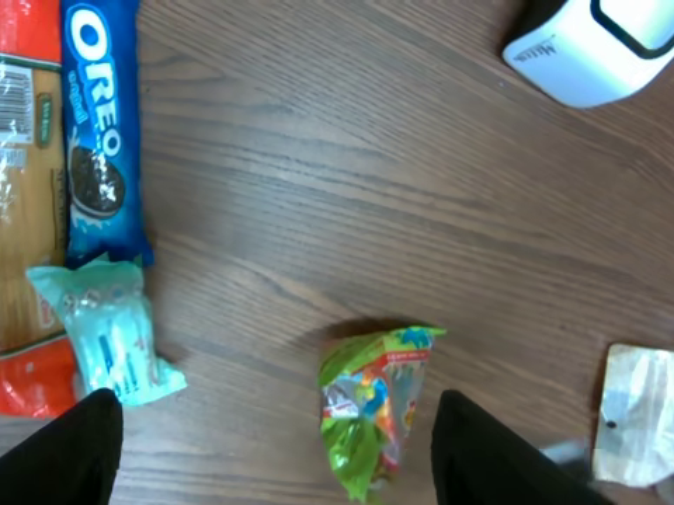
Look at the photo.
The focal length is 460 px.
Q1. hand right of the blue Oreo pack at <103, 131>? True or false?
A1. True.

Q2. which is further from the gripper's fingertips, the teal packet at <93, 293> or the white barcode scanner at <593, 48>? give the object's name.
A2. white barcode scanner

Q3. Down or up in the picture: which way must the teal packet at <93, 293> go to end up at the blue Oreo pack at <103, 131>?
A3. up

Q4. Would going 0.1 meters forward leave the gripper's fingertips short of the blue Oreo pack at <103, 131>? True or false?
A4. True.

